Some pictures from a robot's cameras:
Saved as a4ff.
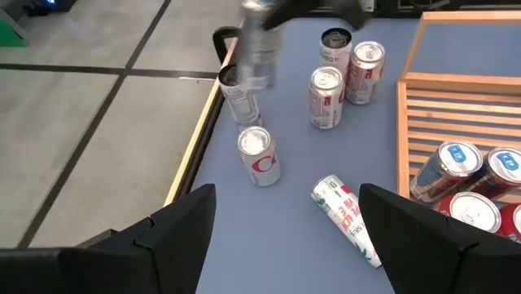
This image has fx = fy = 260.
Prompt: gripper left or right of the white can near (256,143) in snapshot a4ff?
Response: right

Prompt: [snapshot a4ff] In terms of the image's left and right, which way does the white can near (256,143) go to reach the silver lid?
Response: right

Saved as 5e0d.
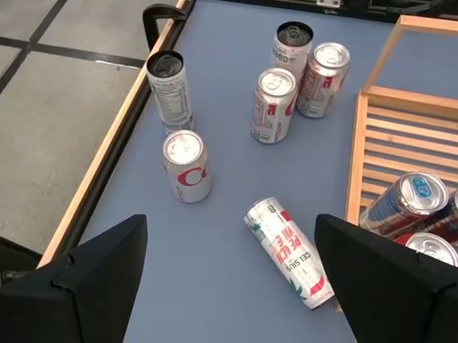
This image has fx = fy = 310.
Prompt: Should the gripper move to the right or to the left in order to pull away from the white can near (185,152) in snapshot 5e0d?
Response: right

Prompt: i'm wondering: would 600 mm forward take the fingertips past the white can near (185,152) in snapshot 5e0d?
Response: yes

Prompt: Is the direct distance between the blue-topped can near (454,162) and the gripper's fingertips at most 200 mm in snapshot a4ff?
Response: no

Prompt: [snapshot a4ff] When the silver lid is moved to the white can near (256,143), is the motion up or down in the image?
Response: up

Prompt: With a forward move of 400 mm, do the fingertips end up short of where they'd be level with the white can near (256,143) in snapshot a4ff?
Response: no

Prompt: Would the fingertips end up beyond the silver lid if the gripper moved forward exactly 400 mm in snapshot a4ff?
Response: yes

